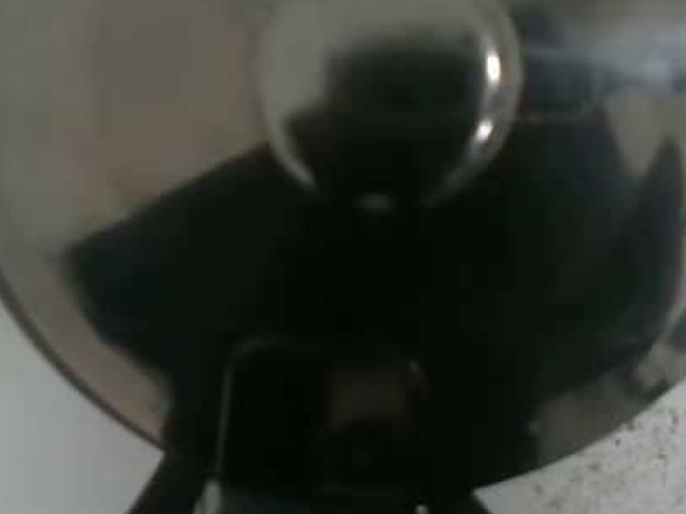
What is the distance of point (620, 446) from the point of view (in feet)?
0.70

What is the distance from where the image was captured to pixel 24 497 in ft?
0.73

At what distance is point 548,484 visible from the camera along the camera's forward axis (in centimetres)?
21.7

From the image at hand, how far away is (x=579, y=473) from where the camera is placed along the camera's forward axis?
21.6cm

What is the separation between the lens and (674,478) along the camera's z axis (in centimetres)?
21.5

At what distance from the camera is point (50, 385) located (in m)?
0.21

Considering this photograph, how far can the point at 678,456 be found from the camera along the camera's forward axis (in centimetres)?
21.3

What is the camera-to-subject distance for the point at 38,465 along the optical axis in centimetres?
22.1

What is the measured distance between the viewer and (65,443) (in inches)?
8.61
